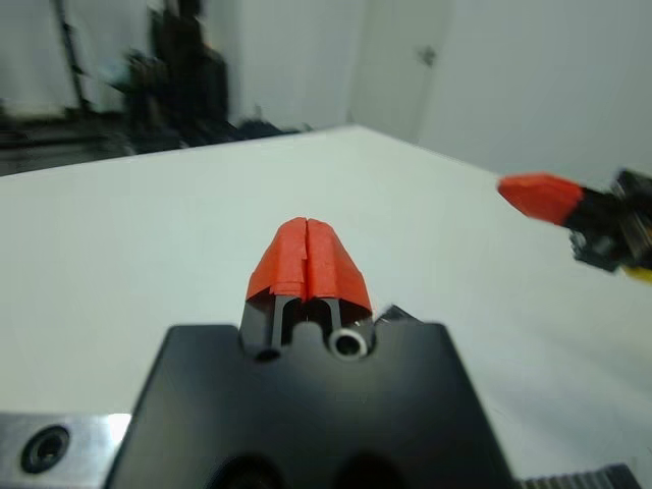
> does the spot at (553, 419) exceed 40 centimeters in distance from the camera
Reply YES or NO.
NO
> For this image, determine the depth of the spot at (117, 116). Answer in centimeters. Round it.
Roughly 241 centimeters.
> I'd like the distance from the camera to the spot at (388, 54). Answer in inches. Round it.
88 inches.
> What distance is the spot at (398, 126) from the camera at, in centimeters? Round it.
I'd say 234 centimeters.
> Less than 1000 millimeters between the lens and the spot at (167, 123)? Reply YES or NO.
NO
